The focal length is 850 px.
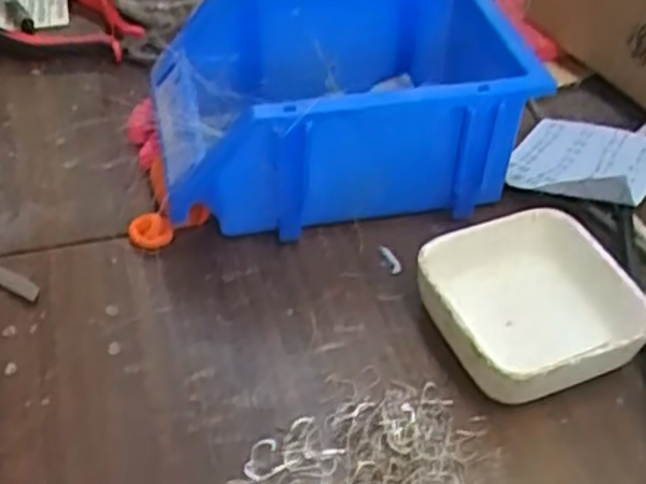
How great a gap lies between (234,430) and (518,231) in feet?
0.535

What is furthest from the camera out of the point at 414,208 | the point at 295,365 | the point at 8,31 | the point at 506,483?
the point at 8,31

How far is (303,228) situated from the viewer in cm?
43.1

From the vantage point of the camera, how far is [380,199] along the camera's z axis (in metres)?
0.428

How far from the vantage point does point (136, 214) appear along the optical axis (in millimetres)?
435

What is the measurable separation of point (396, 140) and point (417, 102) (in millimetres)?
27

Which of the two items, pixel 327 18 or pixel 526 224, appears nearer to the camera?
pixel 526 224

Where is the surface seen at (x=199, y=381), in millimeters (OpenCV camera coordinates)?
(-53, 60, 362)

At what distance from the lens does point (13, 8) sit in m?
0.556

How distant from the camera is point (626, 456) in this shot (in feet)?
1.140

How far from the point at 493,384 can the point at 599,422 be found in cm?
5.5

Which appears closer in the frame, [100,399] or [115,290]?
[100,399]

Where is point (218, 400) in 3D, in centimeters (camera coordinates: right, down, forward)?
(-4.4, 6.7, 35.6)

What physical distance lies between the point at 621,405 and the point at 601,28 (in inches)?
9.75

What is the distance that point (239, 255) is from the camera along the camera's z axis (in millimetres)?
416

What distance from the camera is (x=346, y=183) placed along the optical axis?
0.414m

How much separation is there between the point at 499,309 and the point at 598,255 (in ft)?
0.172

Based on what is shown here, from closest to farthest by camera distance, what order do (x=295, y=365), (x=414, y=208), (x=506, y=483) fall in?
(x=506, y=483)
(x=295, y=365)
(x=414, y=208)

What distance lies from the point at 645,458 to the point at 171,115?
264mm

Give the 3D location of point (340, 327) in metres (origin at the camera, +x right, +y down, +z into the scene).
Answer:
(0.008, 0.039, 0.386)

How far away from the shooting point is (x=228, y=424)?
1.147 ft

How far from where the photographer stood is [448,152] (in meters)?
0.413

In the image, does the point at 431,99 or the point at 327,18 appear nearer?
the point at 431,99
